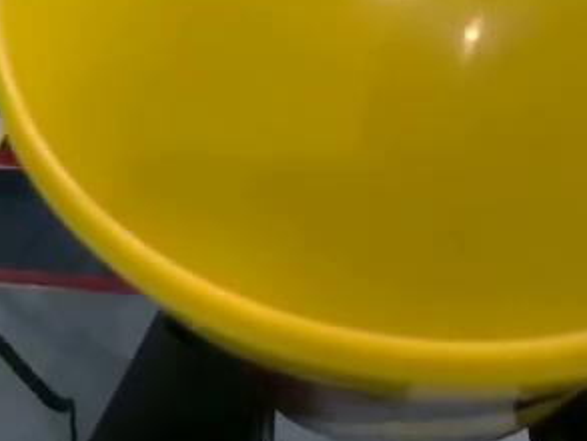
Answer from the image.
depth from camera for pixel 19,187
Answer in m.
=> roughly 1.15 m
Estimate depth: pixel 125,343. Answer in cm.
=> roughly 117 cm
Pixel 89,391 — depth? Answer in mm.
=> roughly 1143 mm
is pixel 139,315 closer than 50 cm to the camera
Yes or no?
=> no
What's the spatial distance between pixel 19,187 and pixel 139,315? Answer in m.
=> roughly 0.30 m
